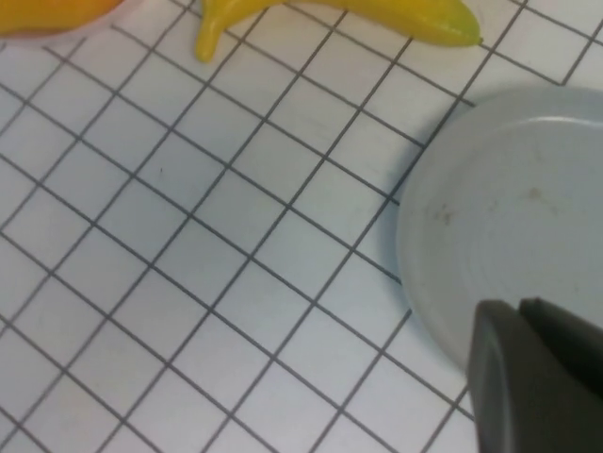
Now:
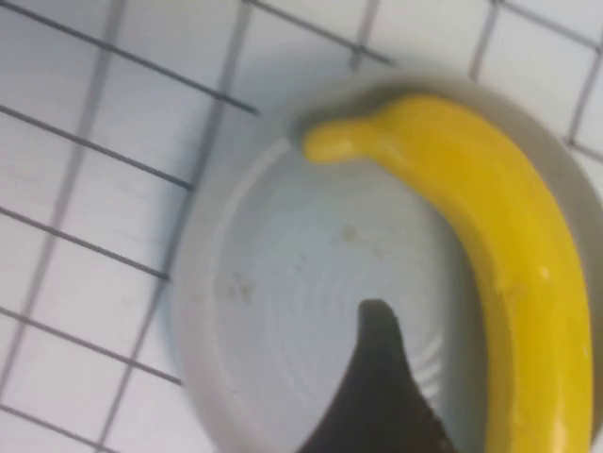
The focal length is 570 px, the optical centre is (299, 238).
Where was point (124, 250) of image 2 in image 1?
[368, 177]
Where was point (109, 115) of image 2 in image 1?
[382, 96]
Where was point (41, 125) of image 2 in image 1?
[340, 93]
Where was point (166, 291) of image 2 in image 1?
[387, 207]
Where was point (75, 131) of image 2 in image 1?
[359, 104]
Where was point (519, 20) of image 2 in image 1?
out of view
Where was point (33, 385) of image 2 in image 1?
[284, 249]
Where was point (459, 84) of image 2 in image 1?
out of view
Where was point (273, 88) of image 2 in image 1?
[493, 96]
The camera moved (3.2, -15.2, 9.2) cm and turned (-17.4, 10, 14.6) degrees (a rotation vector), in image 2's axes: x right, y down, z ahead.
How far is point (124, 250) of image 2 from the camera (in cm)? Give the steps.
Match in image 1: (368, 177)
Lens distortion: small
Without the rotation = (368, 177) rotated by (17.4, -10, -14.6) degrees = (228, -12)
Parallax in y = -12 − 250 = -262 px
Pixels from centre = -12 − 238 = -250 px
Depth = (focal length × move down − pixels from centre × move ahead) / parallax = (570 × (-15.2) − (-250) × 9.2) / (-262) = (-8664 − (-2300)) / (-262) = -6364 / (-262) = 24.3 cm
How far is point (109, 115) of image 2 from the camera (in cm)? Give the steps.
Match in image 1: (382, 96)
Lens distortion: small
Without the rotation = (382, 96) rotated by (17.4, -10, -14.6) degrees = (219, -113)
Parallax in y = -113 − 115 = -228 px
Pixels from centre = -113 − 238 = -351 px
Depth = (focal length × move down − pixels from centre × move ahead) / parallax = (570 × (-15.2) − (-351) × 9.2) / (-228) = (-8664 − (-3229.2)) / (-228) = -5434.8 / (-228) = 23.8 cm
